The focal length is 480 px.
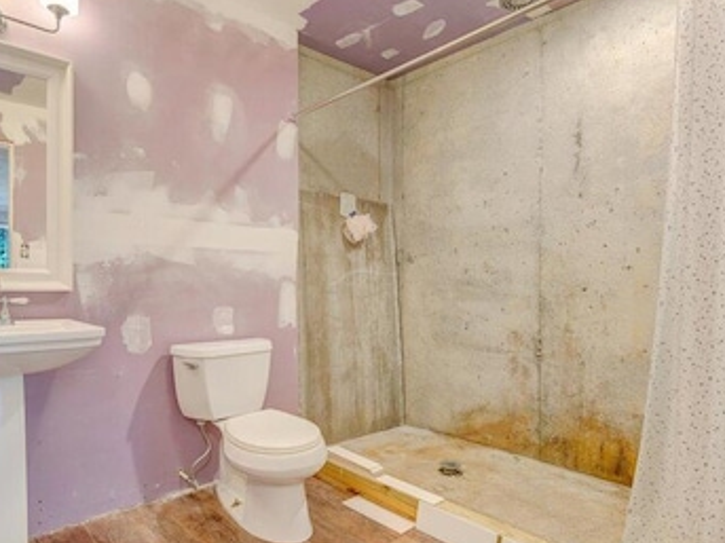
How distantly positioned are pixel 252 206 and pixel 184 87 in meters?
0.60

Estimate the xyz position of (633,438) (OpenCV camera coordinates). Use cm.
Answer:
(123, 79, 240)

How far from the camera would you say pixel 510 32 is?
284 cm

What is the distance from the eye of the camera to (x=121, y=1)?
187 centimetres

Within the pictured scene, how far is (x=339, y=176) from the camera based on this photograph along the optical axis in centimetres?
299

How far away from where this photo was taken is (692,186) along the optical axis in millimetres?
1484

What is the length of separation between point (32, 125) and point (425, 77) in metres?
2.33

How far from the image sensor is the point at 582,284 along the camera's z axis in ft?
8.47

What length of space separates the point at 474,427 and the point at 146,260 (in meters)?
2.08

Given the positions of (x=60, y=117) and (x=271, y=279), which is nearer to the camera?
(x=60, y=117)

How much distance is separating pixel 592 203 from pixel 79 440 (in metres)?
2.58

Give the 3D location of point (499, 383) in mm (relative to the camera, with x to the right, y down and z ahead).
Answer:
(744, 650, 2828)

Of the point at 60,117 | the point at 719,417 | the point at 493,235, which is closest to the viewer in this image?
the point at 719,417

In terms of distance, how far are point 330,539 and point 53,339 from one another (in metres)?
1.23

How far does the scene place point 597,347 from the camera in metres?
2.53

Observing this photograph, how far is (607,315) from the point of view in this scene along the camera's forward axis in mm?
2509

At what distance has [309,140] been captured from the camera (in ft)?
9.23

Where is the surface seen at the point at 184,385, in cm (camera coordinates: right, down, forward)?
(-77, 49, 192)

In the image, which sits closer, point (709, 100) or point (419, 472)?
point (709, 100)

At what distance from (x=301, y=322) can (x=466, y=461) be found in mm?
1159

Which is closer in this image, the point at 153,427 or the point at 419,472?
the point at 153,427

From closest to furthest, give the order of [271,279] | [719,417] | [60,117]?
1. [719,417]
2. [60,117]
3. [271,279]

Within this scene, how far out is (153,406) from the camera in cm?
192
